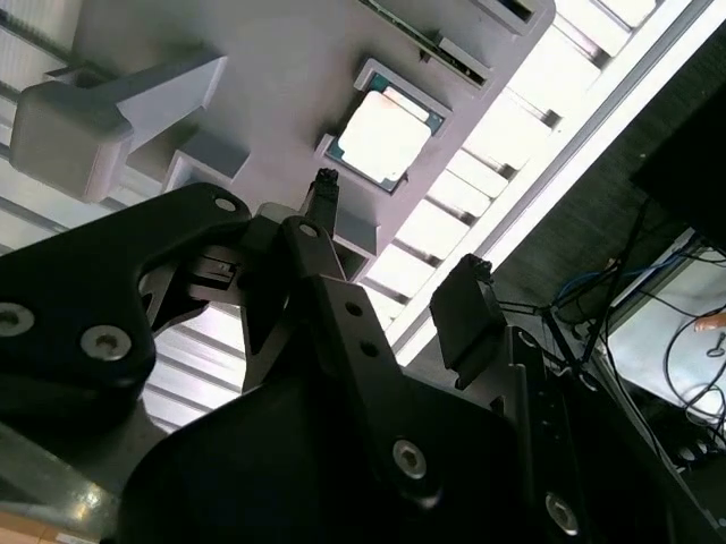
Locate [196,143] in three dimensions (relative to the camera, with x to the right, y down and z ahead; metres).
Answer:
(-0.094, -0.072, 0.256)

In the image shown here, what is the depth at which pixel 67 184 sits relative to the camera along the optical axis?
142 millimetres

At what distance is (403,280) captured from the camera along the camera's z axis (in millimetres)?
337

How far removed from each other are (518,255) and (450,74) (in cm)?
115.4

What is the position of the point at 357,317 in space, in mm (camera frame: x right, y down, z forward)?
(-1, 9, 86)

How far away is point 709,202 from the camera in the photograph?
3.084ft

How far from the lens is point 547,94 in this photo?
26.4cm

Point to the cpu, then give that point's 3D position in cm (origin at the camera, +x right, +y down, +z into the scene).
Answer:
[383, 134], at (1.3, -7.7, 25.7)

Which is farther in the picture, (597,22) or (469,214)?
(469,214)

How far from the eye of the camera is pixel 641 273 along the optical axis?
1.046m

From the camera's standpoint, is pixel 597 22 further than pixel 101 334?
Yes

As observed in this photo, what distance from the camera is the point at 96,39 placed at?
24.6 centimetres

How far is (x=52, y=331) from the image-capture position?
0.061m

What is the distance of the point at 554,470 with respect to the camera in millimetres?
74

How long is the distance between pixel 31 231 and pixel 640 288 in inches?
51.74

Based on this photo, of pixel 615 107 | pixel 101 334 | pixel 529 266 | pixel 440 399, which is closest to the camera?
pixel 101 334

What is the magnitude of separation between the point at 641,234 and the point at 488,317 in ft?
4.374

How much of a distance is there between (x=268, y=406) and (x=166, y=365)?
0.357 m
